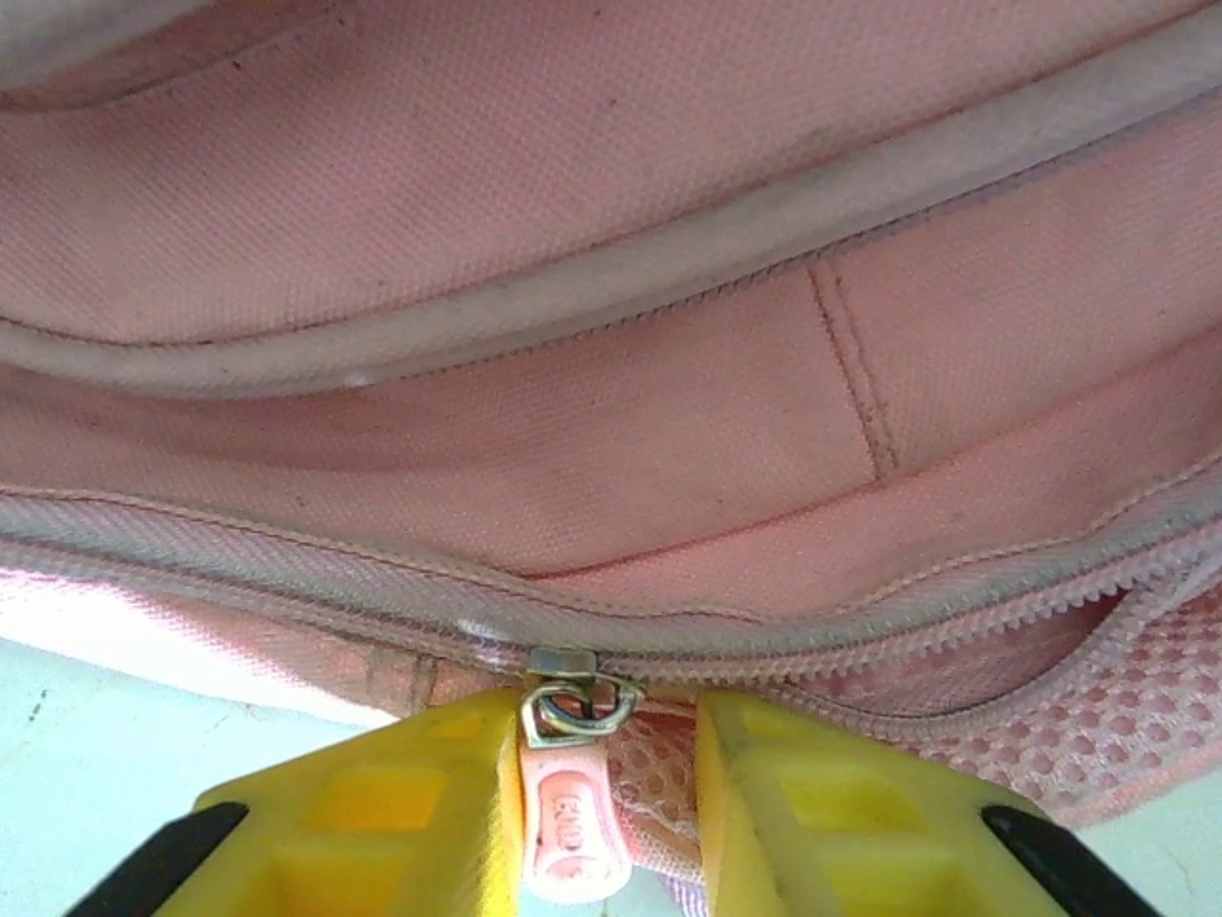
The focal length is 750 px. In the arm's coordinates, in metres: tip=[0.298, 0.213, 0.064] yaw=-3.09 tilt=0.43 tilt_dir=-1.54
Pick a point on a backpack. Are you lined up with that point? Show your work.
Backpack: pixel (760, 348)
Going straight down, the gripper lands at: (617, 727)
Gap right in the picture ≈ 0.013 m
Gap up in the picture ≈ 0.045 m
Picture right, in the arm's axes = (cos(yaw), sin(yaw)) = (cos(-3.09), sin(-3.09)) = (-0.999, -0.052)
Picture up, in the arm's axes = (-sin(yaw), cos(yaw)) = (0.052, -0.999)
Move = gap right × picture right + gap up × picture up = 0.013 × (-0.999, -0.052) + 0.045 × (0.052, -0.999) = (-0.011, -0.046) m
Goal = tip + move = (0.298, 0.213) + (-0.011, -0.046) = (0.287, 0.167) m
Length of the move = √((-0.011)² + (-0.046)²) = 0.047 m
Lined up (within 0.02 m)? 0.047 ≥ 0.02, so no
